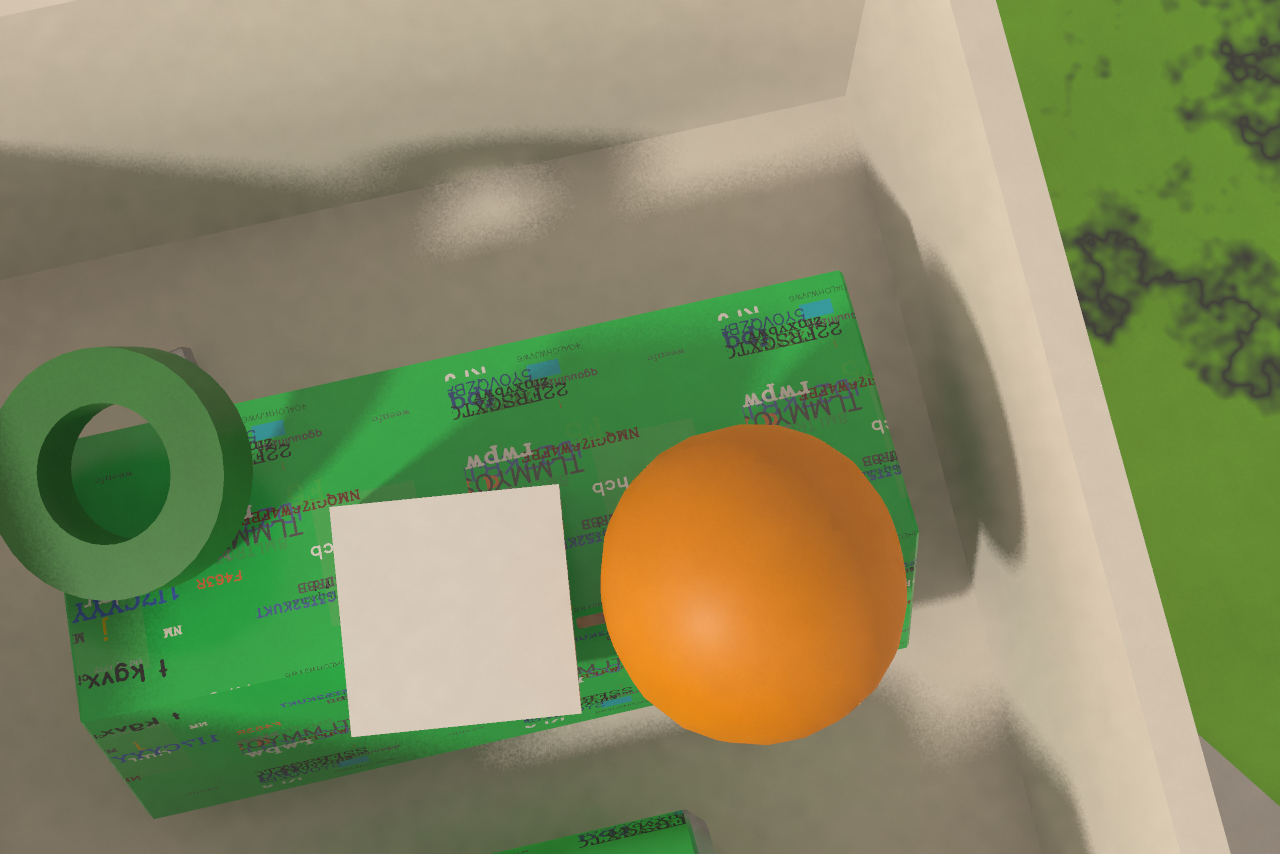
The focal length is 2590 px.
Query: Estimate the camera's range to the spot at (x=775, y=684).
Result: Depth: 53.4 centimetres.
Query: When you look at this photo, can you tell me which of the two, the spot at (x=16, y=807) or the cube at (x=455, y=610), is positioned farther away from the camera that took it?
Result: Probably the spot at (x=16, y=807).
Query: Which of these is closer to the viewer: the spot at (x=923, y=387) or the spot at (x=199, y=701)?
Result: The spot at (x=199, y=701) is closest.
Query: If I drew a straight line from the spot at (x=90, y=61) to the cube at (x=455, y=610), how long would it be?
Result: About 14.8 centimetres.
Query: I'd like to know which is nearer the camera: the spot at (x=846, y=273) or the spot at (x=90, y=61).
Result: The spot at (x=90, y=61) sits closer.
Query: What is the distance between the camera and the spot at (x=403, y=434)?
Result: The depth is 61.6 centimetres.
